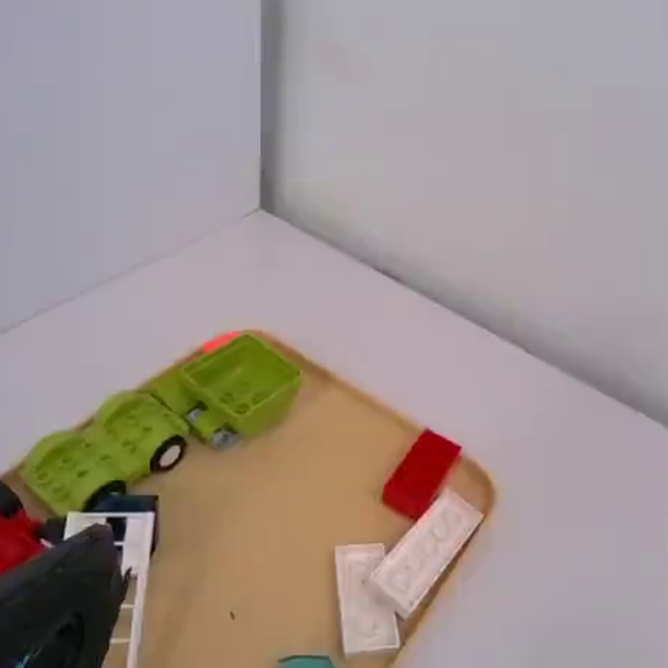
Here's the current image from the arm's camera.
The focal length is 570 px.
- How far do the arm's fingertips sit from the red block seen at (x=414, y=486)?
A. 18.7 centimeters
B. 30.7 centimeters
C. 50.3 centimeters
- B.
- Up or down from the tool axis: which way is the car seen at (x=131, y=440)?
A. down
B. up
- A.
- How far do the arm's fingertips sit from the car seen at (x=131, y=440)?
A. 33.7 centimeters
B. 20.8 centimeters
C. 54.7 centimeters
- A.
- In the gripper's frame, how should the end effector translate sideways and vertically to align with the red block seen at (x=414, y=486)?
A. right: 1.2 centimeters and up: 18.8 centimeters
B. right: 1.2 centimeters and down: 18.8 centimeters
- B.
